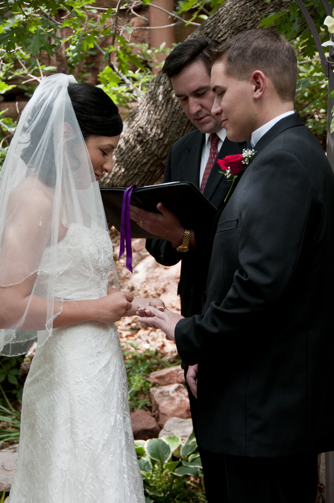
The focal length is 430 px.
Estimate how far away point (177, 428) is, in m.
3.686
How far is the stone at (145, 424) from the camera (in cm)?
384.8
